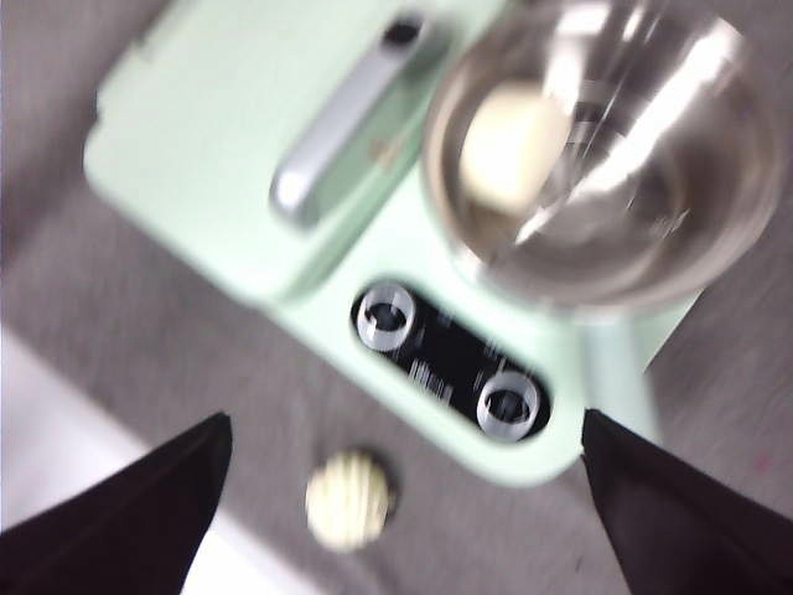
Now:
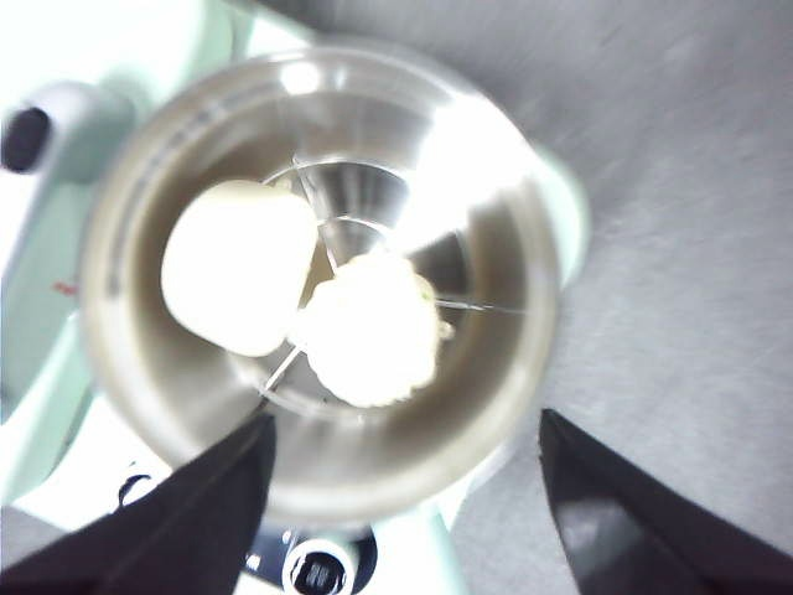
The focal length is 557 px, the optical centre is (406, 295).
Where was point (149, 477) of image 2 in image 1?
[394, 300]
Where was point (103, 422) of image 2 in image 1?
[359, 262]
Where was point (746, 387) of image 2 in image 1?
out of view
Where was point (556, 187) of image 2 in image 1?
hidden
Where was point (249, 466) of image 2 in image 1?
on the gripper
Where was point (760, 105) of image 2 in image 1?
out of view
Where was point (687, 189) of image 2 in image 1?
out of view
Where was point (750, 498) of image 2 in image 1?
out of view
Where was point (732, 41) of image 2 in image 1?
out of view
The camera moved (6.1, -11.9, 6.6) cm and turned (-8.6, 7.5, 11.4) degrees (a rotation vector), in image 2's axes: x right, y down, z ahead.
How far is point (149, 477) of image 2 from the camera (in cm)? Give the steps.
Match in image 1: (394, 300)
Lens distortion: small
With the camera's turn undone = (394, 300) rotated by (8.6, -7.5, -11.4) degrees = (313, 226)
Parallax in y = 226 − 477 = -251 px
Pixels from centre = 226 − 295 = -69 px
Depth = (focal length × move down − pixels from centre × move ahead) / parallax = (557 × (-11.9) − (-69) × 6.6) / (-251) = (-6628.3 − (-455.4)) / (-251) = -6172.9 / (-251) = 24.6 cm
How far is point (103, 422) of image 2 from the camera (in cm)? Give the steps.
Match in image 1: (359, 262)
Lens distortion: small
With the camera's turn undone = (359, 262) rotated by (8.6, -7.5, -11.4) degrees = (269, 193)
Parallax in y = 193 − 422 = -229 px
Pixels from centre = 193 − 295 = -102 px
Depth = (focal length × move down − pixels from centre × move ahead) / parallax = (557 × (-11.9) − (-102) × 6.6) / (-229) = (-6628.3 − (-673.2)) / (-229) = -5955.1 / (-229) = 26.0 cm
